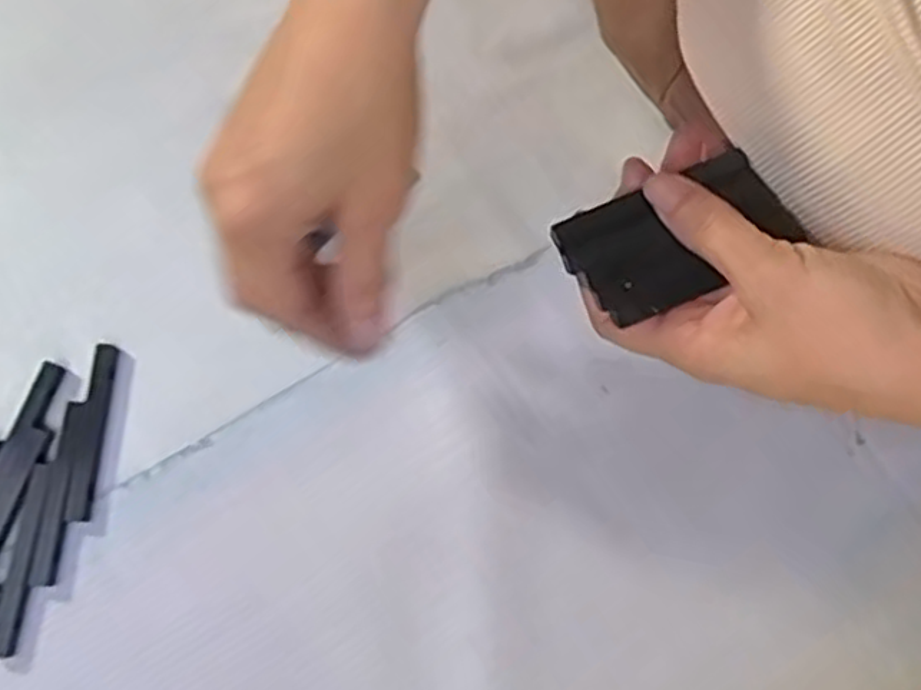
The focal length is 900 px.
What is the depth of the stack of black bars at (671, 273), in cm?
32.3
